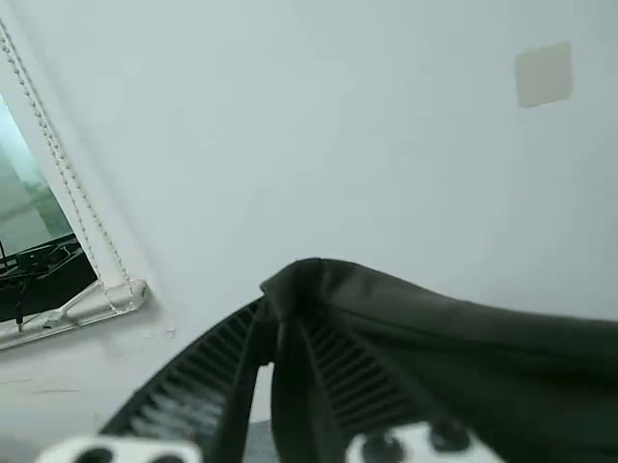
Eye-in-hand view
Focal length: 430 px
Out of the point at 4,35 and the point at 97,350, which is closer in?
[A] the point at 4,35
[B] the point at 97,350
[A] the point at 4,35
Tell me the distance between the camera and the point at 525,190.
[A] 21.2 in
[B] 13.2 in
[A] 21.2 in
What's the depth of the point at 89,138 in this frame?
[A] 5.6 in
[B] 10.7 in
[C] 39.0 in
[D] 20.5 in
[D] 20.5 in
